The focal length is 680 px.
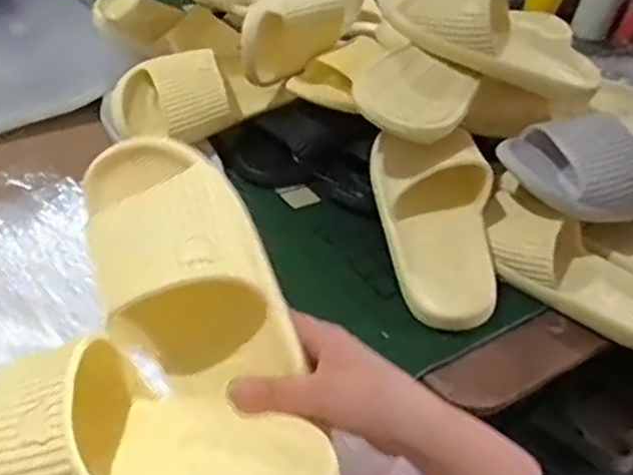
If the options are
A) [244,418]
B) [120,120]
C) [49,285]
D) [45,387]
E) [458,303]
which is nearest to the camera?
[45,387]

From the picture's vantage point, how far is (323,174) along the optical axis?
79.7 cm

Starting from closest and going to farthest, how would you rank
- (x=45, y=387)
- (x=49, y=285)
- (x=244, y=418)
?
1. (x=45, y=387)
2. (x=244, y=418)
3. (x=49, y=285)

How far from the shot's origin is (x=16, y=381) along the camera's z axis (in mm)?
402

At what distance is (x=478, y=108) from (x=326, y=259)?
26.6 centimetres

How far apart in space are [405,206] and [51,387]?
42.1 centimetres

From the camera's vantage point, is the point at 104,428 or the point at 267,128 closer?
the point at 104,428

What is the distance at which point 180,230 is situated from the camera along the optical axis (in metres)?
0.431

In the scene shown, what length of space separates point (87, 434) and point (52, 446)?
89 millimetres

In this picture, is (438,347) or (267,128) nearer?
(438,347)

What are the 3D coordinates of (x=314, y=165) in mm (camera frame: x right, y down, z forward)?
(-4, -83, 797)

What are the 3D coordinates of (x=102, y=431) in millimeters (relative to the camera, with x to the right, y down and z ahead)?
(-145, 131, 451)

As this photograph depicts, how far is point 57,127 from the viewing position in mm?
846

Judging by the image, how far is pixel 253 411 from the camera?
423mm

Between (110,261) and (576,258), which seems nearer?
(110,261)

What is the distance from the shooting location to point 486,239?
713 millimetres

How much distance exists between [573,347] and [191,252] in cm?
42.3

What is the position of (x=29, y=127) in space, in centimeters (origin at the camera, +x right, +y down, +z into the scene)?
(-36.8, -14.0, 84.0)

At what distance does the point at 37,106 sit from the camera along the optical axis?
86.4 centimetres

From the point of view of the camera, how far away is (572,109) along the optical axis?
77.7 cm

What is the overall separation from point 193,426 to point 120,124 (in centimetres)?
42.7

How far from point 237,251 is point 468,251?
1.056ft

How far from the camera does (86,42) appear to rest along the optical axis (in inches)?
38.73
